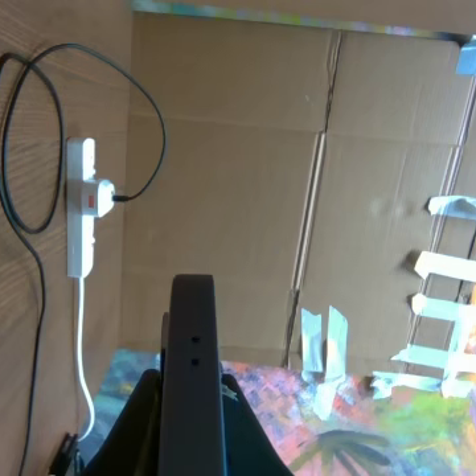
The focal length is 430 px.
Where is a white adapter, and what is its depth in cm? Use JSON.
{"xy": [90, 192], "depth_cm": 59.3}
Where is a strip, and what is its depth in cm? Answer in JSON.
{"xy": [475, 271], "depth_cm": 101.0}
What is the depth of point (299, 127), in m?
0.94
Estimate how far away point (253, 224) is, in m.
1.01
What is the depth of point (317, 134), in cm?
94.4
